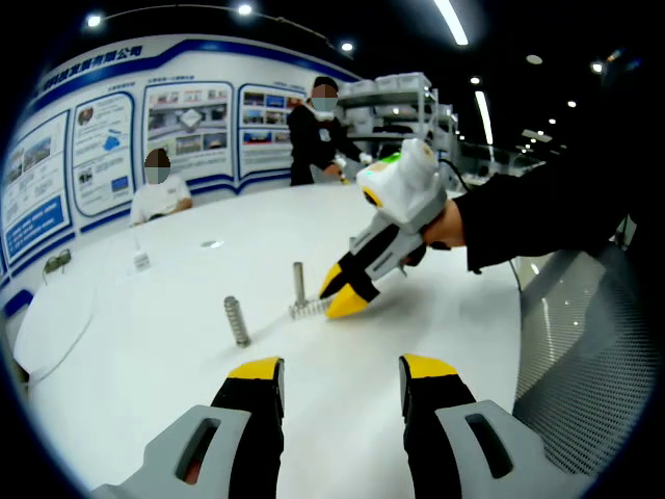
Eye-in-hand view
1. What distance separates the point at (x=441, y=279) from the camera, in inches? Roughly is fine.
Roughly 13 inches from the viewpoint.
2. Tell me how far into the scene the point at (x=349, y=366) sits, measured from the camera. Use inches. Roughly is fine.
That's 7 inches.
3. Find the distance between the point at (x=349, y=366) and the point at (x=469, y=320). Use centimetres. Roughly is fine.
roughly 16 centimetres
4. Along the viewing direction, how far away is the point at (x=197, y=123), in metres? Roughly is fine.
Close to 1.50 metres.
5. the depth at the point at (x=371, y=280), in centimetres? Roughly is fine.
Its depth is about 22 centimetres.
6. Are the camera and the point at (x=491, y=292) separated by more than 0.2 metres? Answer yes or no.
yes
